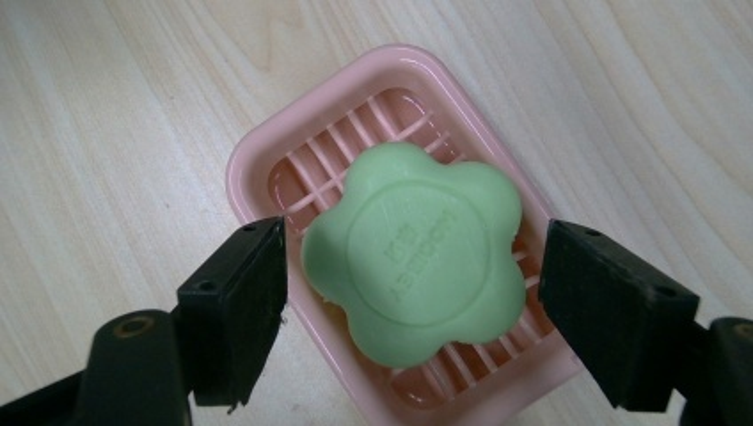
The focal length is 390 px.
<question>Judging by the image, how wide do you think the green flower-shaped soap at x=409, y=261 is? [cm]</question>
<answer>5.7 centimeters</answer>
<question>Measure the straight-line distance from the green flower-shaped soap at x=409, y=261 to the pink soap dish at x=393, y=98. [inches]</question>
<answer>2.8 inches</answer>
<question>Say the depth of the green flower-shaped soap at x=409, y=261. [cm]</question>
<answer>10.1 centimeters</answer>
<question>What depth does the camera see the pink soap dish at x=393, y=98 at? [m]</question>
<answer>0.144 meters</answer>
